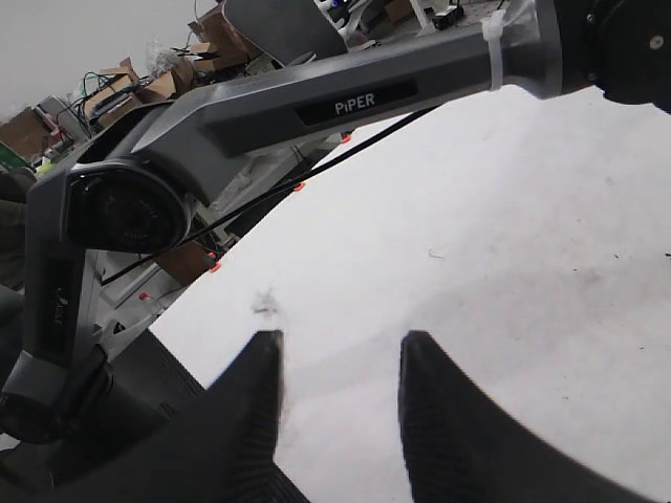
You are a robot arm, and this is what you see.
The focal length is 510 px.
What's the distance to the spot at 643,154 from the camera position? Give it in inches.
It's about 19.0 inches away.
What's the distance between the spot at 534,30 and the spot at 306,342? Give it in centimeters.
I get 37.3 centimeters.
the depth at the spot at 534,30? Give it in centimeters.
Estimated at 26.9 centimeters.
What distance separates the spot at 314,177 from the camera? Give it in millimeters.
The camera is 862 millimeters from the spot at 314,177.
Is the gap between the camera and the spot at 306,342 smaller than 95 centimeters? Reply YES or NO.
YES
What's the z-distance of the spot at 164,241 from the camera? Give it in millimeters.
307 millimeters from the camera.
